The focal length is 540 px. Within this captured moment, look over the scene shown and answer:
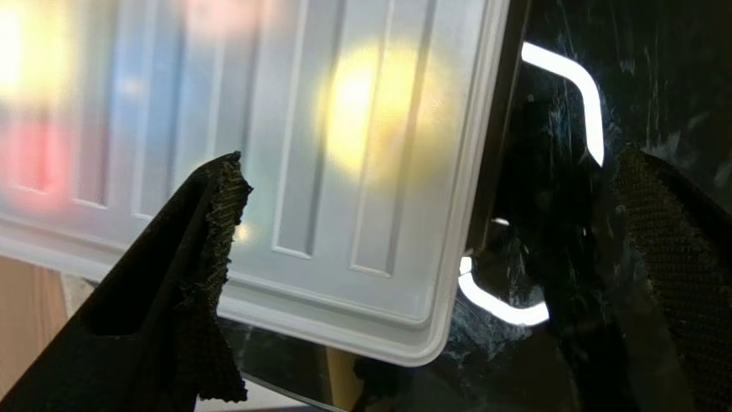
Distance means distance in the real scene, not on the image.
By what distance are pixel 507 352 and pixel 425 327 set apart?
9.2 cm

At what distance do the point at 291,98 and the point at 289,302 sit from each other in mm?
80

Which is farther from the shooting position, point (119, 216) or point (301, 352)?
point (301, 352)

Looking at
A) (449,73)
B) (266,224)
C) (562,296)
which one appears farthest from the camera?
(562,296)

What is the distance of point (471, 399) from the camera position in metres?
0.276

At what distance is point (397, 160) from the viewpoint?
0.202 m

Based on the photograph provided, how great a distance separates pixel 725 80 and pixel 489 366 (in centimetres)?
16.8

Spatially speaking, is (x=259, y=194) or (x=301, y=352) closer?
(x=259, y=194)

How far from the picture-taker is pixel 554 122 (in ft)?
0.792

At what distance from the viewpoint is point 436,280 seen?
0.637 feet

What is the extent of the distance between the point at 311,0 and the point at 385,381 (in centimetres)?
19.3

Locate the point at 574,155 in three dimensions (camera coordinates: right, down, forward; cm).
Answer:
(9.4, -2.3, 24.1)

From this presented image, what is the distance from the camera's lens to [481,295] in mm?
265

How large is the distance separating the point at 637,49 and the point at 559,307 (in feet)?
0.399

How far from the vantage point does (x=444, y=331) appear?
190 millimetres

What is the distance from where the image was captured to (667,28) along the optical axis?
222 mm

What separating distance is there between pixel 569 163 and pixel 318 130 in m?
0.116

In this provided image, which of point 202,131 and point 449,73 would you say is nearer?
point 449,73

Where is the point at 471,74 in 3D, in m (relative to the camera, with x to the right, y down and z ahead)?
(0.036, -0.044, 0.181)

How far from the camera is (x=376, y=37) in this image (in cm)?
19.5

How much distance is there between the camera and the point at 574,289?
0.826 ft

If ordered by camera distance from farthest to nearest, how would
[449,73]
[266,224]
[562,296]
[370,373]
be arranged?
[370,373]
[562,296]
[266,224]
[449,73]

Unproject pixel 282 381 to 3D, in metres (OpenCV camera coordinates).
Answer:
(-0.046, 0.097, 0.305)
